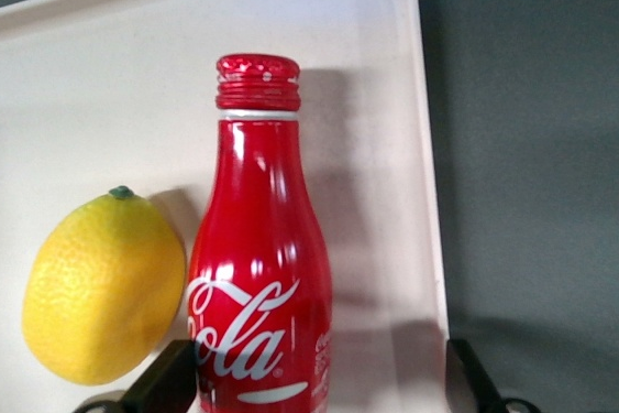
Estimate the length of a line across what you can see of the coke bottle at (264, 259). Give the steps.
True size ≈ 4.7 cm
Opposite edges: (191, 259), (328, 259)
Apparent size = 328 - 191 = 137 px
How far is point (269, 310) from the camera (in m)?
0.134
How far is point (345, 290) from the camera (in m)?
0.188
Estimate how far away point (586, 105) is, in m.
0.156
